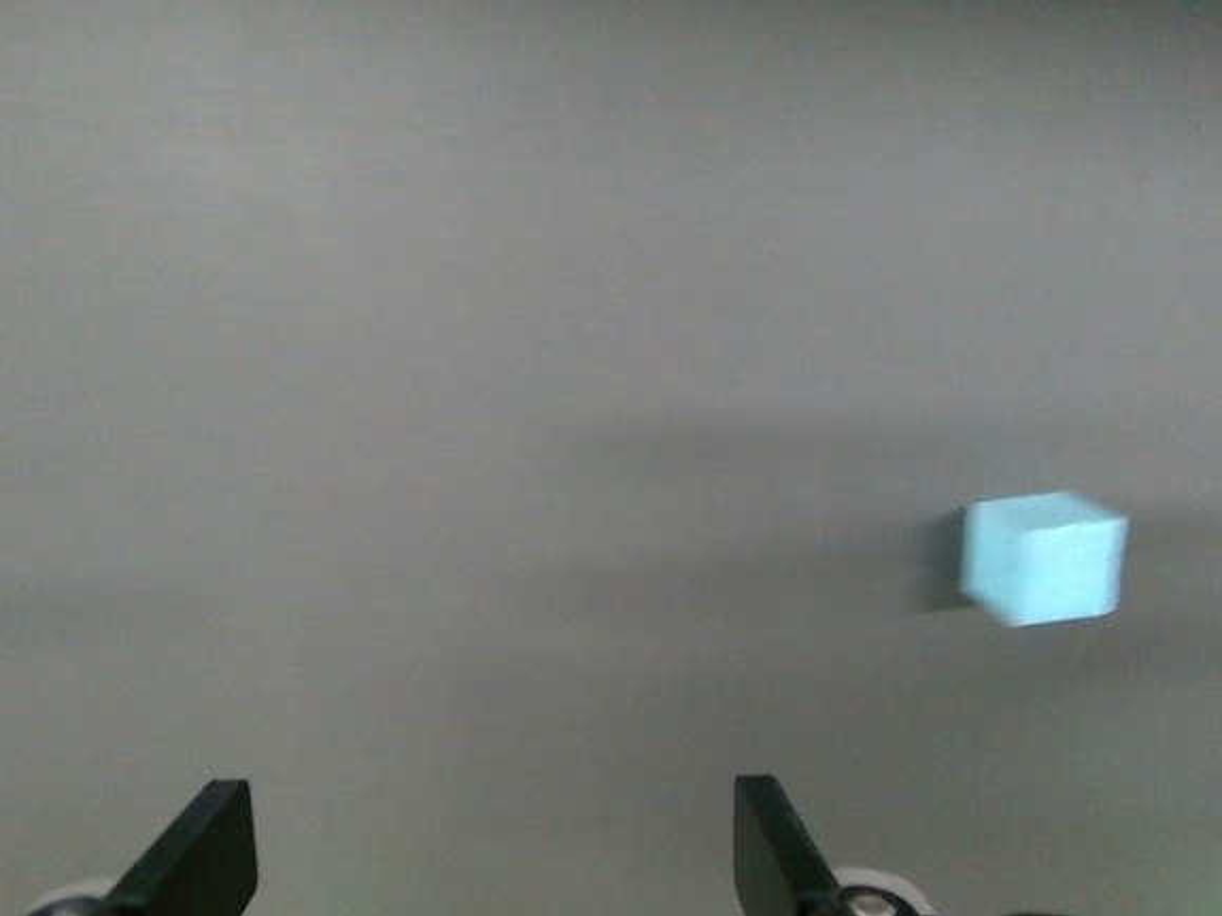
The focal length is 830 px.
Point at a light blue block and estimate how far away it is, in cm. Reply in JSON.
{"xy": [1040, 553], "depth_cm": 48.4}
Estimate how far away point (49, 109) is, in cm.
43.5
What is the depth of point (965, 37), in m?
0.443
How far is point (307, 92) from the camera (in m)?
0.437
